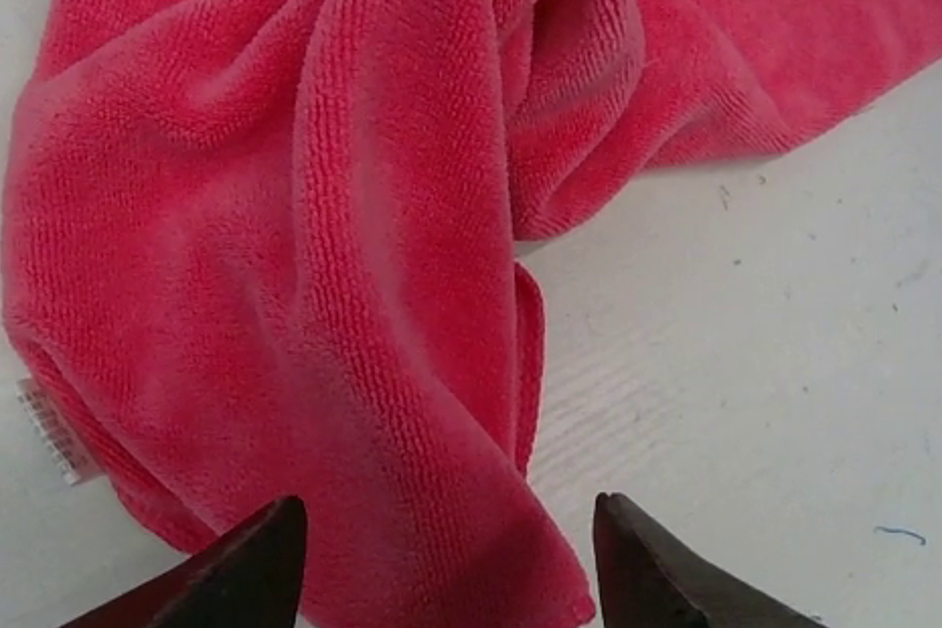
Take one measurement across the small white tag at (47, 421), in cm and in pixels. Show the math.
Real span ≈ 2.7 cm
Edges: (20, 381), (86, 480)
Span in pixels = √((86 − 20)² + (480 − 381)²) = 119 px
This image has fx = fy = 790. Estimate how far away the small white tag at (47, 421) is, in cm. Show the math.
Depth = focal length × real span / span in pixels = 790 × 2.7 / 119 = 17.9 cm
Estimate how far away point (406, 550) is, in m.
0.152
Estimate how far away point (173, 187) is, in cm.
16.2
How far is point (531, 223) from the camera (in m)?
0.195
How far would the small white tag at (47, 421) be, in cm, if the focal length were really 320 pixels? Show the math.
Depth = focal length × real span / span in pixels = 320 × 2.7 / 119 = 7.3 cm
